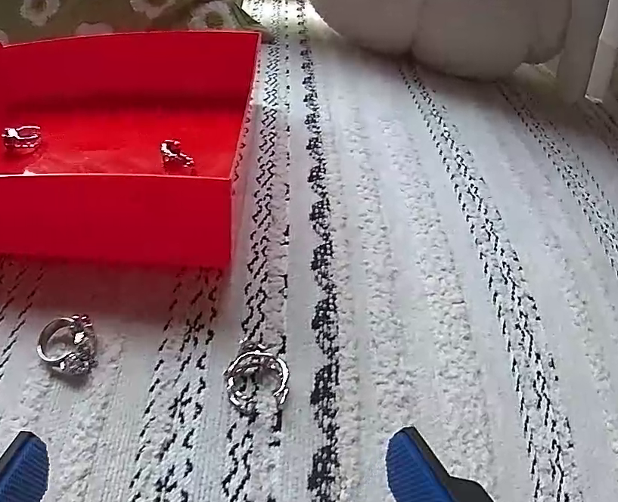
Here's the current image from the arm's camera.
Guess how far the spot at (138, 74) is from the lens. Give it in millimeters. 302 mm
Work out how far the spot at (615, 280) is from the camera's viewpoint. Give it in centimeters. 24.6 cm
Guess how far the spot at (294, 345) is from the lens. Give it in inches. 7.2 in
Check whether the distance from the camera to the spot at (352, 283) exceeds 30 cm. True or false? false
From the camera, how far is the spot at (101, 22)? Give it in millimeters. 364 mm
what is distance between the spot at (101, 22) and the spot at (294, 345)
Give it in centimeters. 35.8 cm
